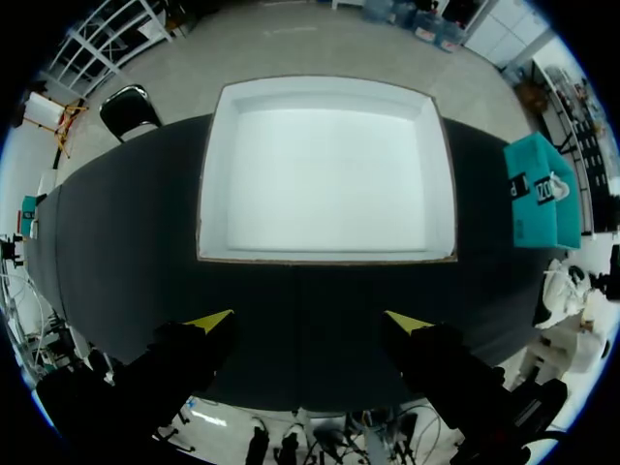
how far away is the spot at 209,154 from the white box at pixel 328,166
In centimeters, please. 20.3
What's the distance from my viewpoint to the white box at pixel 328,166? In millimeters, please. 348
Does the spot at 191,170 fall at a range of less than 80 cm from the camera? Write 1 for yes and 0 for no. 1
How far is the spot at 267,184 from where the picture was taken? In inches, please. 13.7
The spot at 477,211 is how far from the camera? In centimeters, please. 34.9
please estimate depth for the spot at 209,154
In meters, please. 0.257
